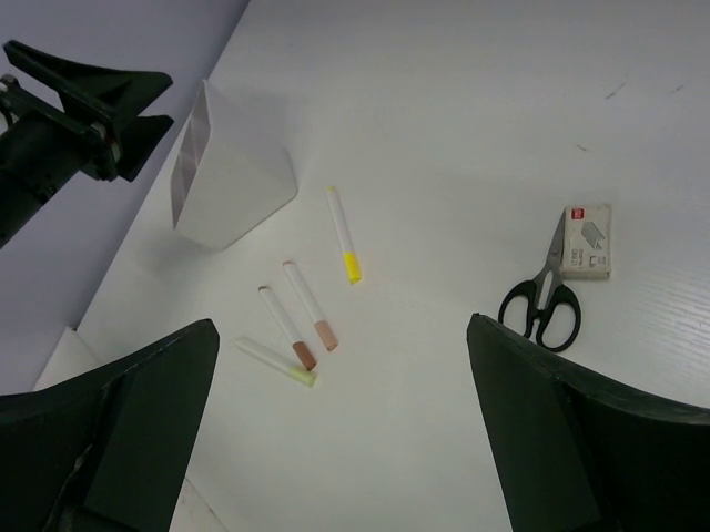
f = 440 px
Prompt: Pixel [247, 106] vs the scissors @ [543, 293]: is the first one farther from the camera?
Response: Yes

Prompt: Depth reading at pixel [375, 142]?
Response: 19.1 inches

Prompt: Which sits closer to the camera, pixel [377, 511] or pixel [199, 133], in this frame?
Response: Pixel [377, 511]

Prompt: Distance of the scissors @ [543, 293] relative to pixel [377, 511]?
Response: 8.6 inches

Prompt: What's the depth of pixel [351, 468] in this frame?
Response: 14.8 inches

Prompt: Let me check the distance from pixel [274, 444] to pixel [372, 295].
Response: 6.9 inches

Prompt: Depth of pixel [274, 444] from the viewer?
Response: 16.8 inches

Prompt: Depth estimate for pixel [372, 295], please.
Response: 16.6 inches

